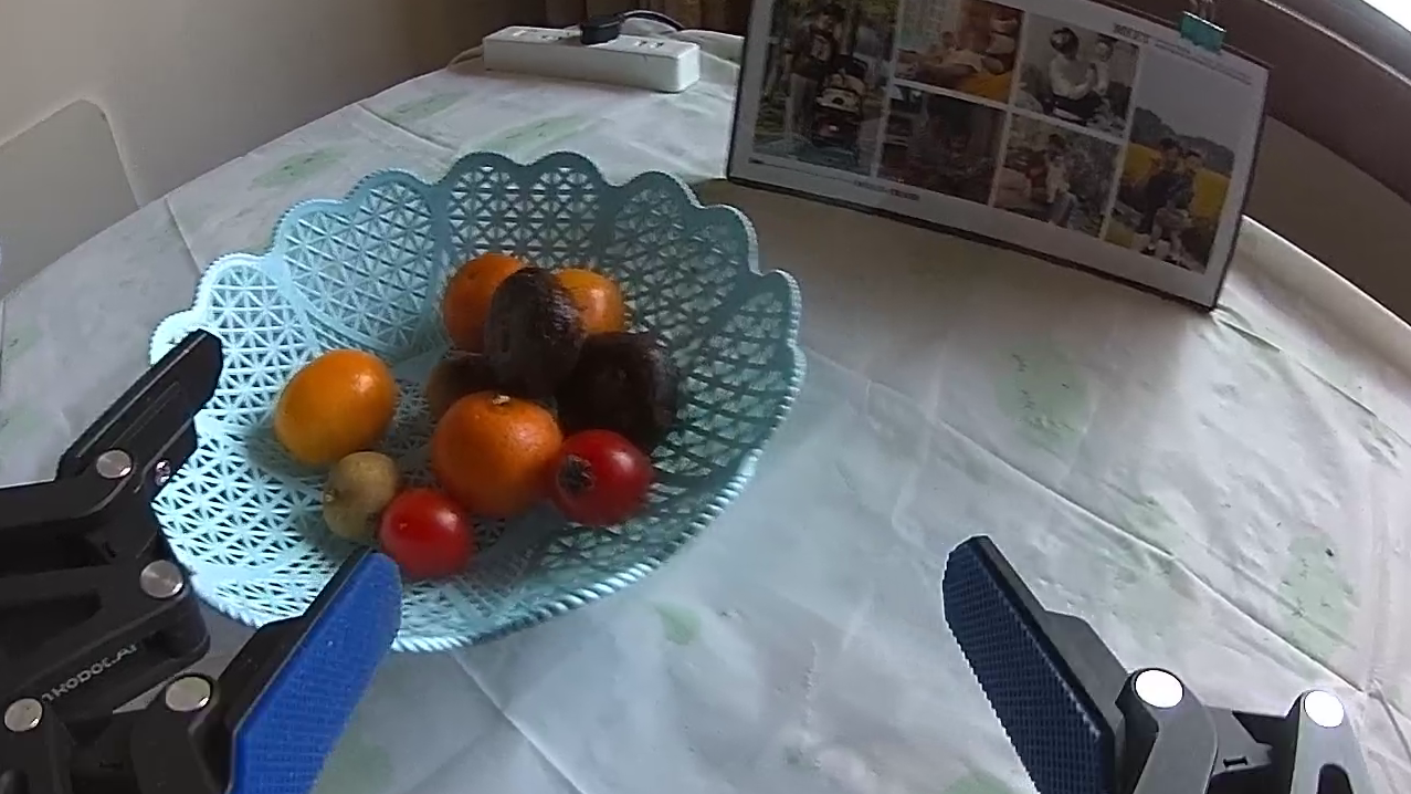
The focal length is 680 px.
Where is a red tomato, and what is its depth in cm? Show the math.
Pixel: (601, 470)
Opposite edges: (555, 463), (647, 494)
Size in pixels = sqrt((647 - 555)**2 + (494 - 463)**2) = 97 px
Real size ~ 2.6 cm
Distance from the camera = focal length * real size / size in pixels = 680 * 2.6 / 97 = 18.2 cm
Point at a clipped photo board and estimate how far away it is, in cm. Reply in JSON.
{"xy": [927, 91], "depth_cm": 31.3}
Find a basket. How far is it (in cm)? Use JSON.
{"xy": [356, 270], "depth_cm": 25.9}
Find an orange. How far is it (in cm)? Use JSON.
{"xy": [337, 405], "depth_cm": 19.9}
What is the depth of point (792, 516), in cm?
20.7
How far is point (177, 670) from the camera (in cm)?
8.1
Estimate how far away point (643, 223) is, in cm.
26.2
